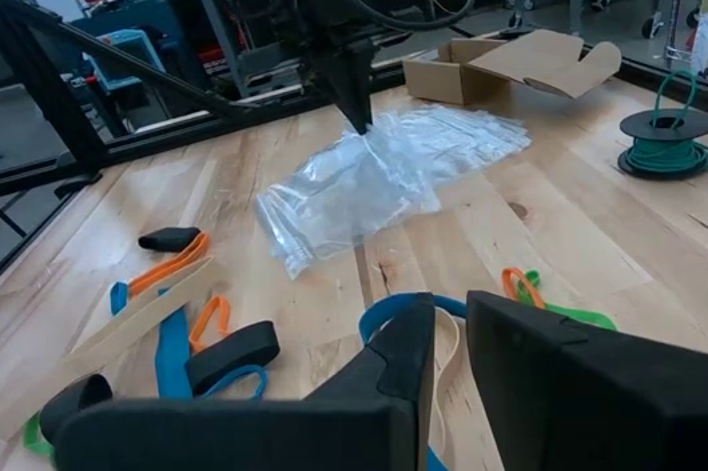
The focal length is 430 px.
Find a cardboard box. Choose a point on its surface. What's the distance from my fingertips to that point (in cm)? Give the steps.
Where the fingertips would meet: at (451, 307), depth ~ 10.9 cm
Cardboard box: at (461, 72), depth ~ 52.9 cm
Forward = object depth - fingertip depth = 52.9 - 10.9 = 42.0 cm
Right of the fingertips ~ 5.4 cm
Down from the fingertips ~ -21.7 cm
Total distance = sqrt(forward**2 + right**2 + down**2) = sqrt(42.0**2 + 5.4**2 + (-21.7)**2) = 47.6 cm
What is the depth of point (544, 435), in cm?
6.2
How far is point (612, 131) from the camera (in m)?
0.420
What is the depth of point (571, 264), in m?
0.283
